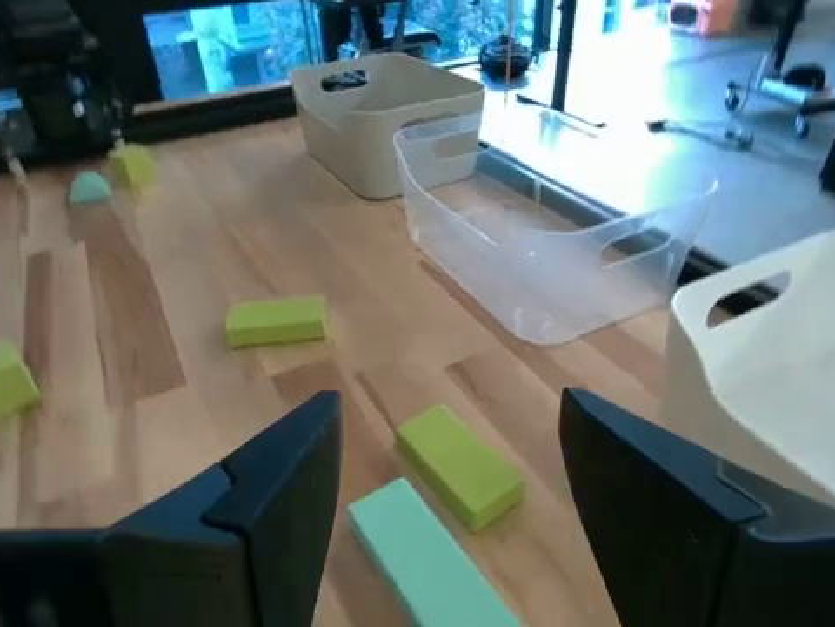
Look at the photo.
**If fog creeps into the image from the bottom edge, which of the small yellow-green block at (282,321) or the teal block at (449,598) is swallowed first?**
The teal block.

**If a flash went off at the camera, which object would its light reach first, the teal block at (449,598) or the small yellow-green block at (282,321)?**
The teal block.

**If you cut the picture in two and binned the half with the small yellow-green block at (282,321), which half, left or right, did you bin?**
Left.

**When pixel columns are numbered from the left, which object has the smaller column index, the teal block at (449,598) or the small yellow-green block at (282,321)?**
The small yellow-green block.

